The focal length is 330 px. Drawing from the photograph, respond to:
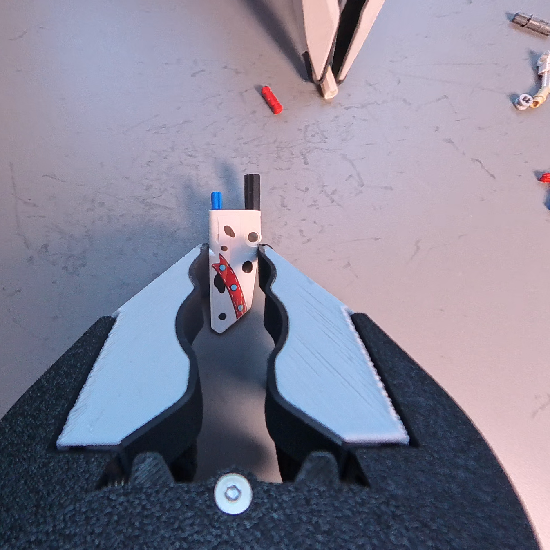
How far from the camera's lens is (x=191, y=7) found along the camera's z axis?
0.181 meters

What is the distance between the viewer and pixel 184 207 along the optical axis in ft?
0.513

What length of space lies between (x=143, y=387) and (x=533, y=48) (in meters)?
0.278

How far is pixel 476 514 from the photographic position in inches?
2.23

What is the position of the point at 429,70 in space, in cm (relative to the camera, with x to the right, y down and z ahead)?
(8.4, -11.4, 19.9)

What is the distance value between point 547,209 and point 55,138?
255 mm

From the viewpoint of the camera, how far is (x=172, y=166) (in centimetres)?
16.0

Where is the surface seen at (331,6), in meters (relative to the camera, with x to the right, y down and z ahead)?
(0.023, -0.119, 0.154)

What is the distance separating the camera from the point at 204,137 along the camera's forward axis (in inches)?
6.54

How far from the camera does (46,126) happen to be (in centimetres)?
15.2

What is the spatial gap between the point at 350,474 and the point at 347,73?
7.36 inches

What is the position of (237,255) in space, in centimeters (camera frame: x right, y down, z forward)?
(-1.8, -0.9, 14.5)

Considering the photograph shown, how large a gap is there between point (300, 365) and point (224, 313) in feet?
0.233

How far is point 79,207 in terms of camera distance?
0.481 ft

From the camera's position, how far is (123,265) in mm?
145

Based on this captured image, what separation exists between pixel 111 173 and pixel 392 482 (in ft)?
0.532

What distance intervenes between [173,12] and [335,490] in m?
0.227

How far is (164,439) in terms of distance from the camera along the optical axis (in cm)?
6.5
